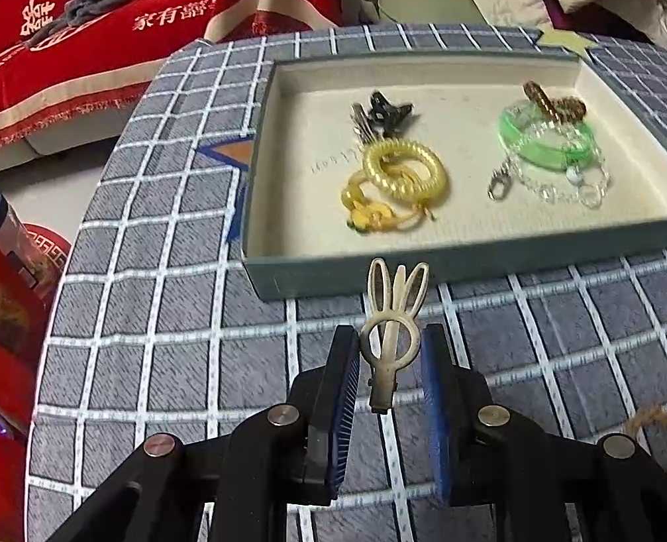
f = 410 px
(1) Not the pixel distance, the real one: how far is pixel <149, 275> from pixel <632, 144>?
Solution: About 366 millimeters, straight-line.
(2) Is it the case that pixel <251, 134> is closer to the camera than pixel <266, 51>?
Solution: Yes
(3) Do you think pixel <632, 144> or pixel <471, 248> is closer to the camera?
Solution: Pixel <471, 248>, I think.
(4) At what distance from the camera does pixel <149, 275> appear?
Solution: It's roughly 227 millimeters from the lens.
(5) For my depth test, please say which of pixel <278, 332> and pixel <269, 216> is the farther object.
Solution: I think pixel <269, 216>.
